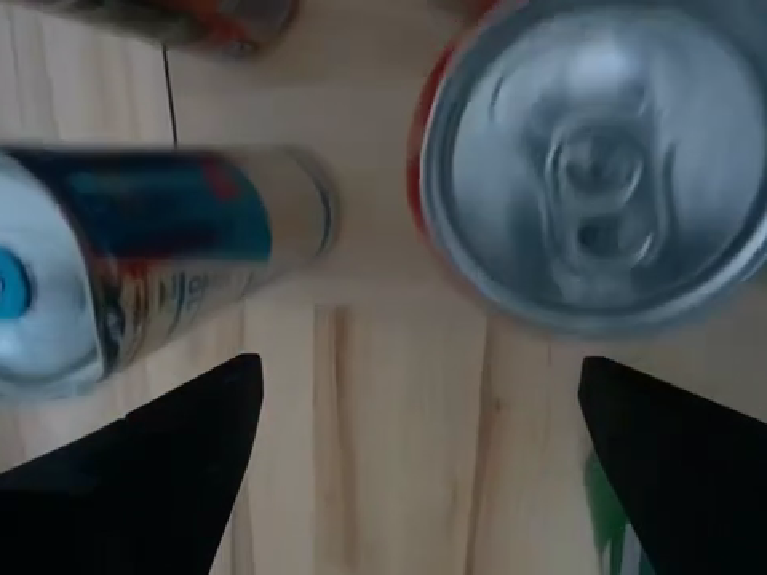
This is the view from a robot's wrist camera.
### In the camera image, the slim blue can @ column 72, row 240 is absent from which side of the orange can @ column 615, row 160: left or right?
Right

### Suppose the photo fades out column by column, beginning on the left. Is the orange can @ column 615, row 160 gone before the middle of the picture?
No

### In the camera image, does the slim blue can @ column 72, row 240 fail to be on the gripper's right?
Yes

